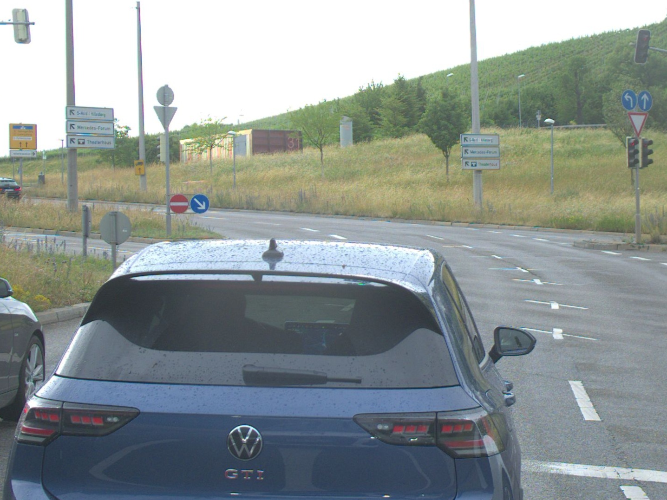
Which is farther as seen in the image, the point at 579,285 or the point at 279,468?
the point at 579,285

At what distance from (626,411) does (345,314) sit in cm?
854

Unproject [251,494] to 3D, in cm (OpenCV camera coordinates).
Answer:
(-25, 73, 479)

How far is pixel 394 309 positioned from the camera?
5108 mm

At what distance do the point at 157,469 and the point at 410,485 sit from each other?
0.77m

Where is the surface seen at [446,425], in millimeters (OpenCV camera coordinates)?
(341, 526, 4781)

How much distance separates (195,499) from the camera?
4805mm

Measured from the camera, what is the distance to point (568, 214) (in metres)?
60.6

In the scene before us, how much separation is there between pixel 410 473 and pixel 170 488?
0.73 m

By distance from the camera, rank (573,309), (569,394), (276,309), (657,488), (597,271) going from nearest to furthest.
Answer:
(276,309) → (657,488) → (569,394) → (573,309) → (597,271)

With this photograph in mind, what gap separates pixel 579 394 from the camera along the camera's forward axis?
1446 centimetres

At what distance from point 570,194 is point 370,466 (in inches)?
2786

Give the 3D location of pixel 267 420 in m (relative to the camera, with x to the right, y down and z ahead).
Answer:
(-0.20, 0.51, 4.78)

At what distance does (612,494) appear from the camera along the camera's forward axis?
9234 mm

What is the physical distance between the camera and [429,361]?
502cm

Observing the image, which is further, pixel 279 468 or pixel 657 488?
pixel 657 488

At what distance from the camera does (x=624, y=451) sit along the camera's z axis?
11.1 metres

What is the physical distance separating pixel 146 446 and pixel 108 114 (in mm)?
54949

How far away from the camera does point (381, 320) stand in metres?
5.10

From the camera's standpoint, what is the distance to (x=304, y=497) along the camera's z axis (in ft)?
15.7

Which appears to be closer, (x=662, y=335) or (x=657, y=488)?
(x=657, y=488)

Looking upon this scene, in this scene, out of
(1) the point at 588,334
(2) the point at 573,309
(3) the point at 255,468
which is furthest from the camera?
(2) the point at 573,309

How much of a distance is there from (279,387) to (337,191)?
74606mm
